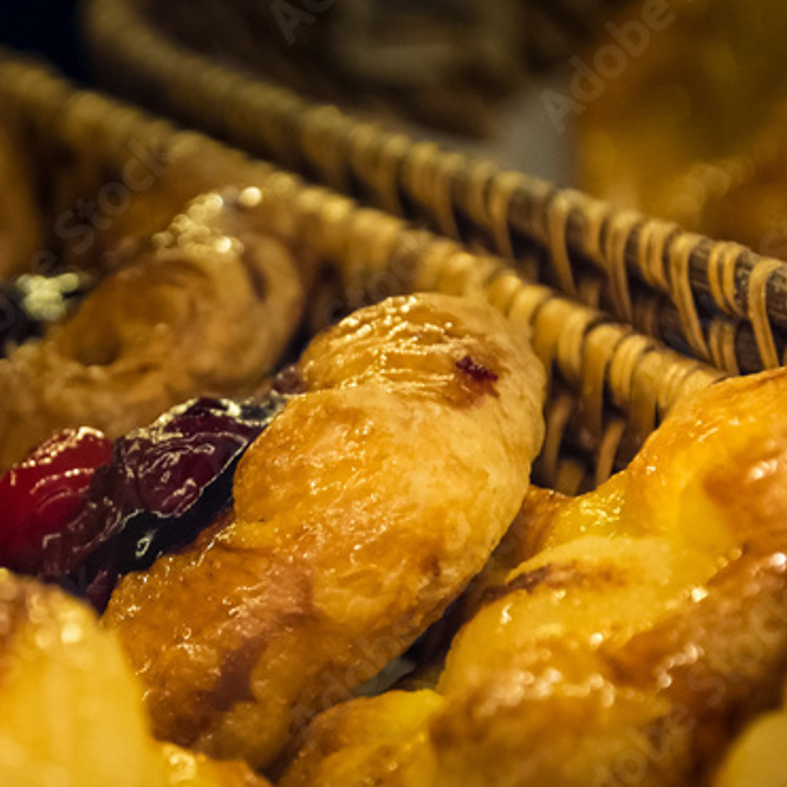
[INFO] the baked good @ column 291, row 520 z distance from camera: 28 cm
